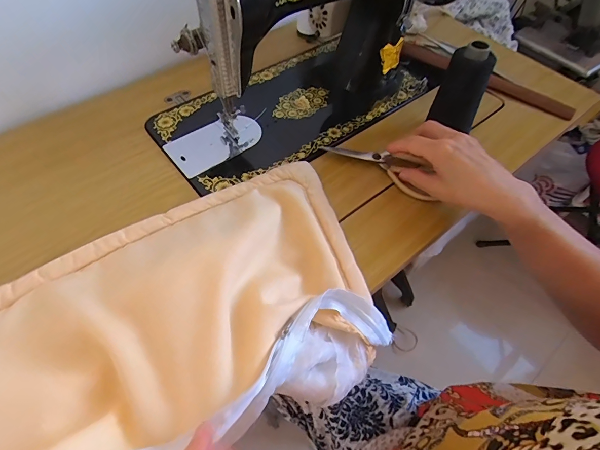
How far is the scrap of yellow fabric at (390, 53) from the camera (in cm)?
48.9
